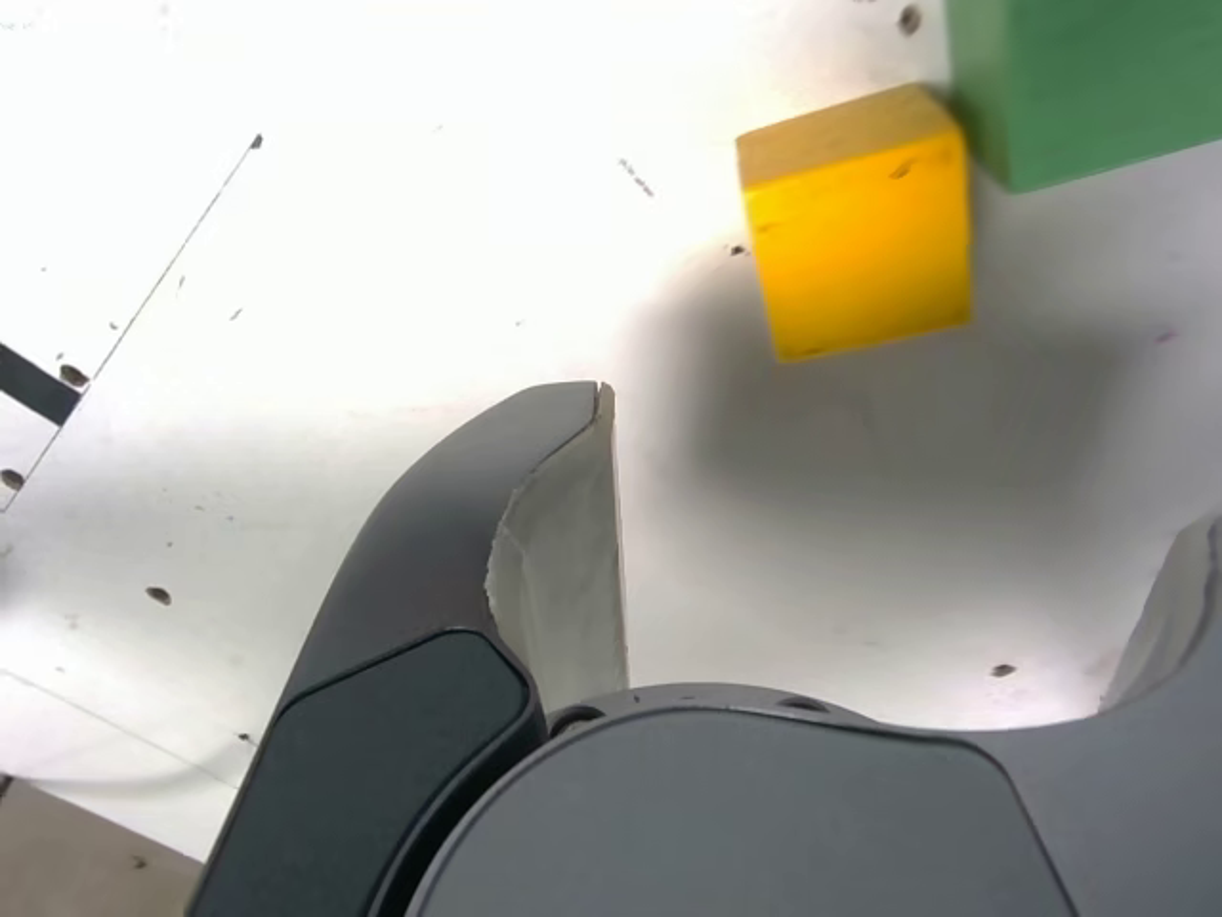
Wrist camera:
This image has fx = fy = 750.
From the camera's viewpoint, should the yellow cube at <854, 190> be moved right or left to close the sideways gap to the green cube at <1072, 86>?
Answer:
right
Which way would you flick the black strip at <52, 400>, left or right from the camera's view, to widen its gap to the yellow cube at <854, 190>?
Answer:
left
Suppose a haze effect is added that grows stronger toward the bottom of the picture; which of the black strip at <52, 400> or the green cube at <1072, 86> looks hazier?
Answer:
the black strip
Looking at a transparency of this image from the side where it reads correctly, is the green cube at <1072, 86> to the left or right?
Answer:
right
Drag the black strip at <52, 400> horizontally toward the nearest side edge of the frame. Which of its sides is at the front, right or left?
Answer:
left
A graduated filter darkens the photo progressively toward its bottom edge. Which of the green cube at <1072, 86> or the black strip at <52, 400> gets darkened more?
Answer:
the black strip
